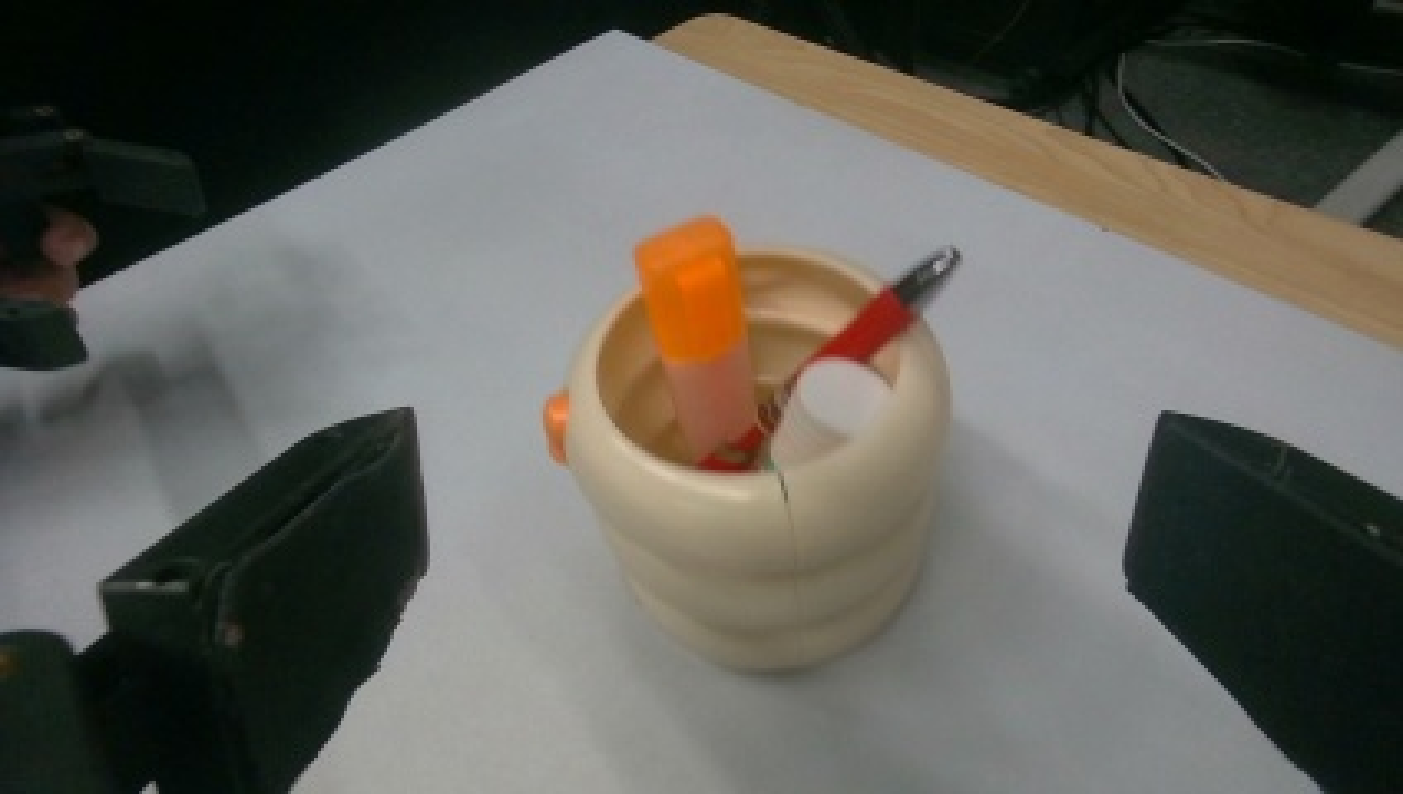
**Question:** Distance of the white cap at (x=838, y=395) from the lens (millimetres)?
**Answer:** Looks like 174 millimetres.

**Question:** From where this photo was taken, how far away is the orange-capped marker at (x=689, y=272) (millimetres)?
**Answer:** Close to 185 millimetres.

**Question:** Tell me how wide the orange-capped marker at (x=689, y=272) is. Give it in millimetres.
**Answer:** Best guess: 26 millimetres.

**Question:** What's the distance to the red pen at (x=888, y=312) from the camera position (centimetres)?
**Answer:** About 16.9 centimetres.

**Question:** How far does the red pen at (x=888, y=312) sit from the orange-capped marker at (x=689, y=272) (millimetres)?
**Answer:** Approximately 51 millimetres.

